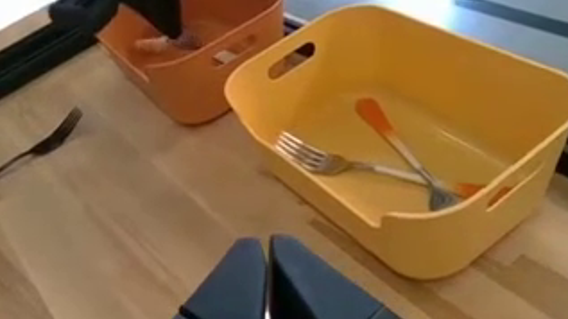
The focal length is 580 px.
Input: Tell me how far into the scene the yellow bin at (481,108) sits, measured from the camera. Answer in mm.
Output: 391
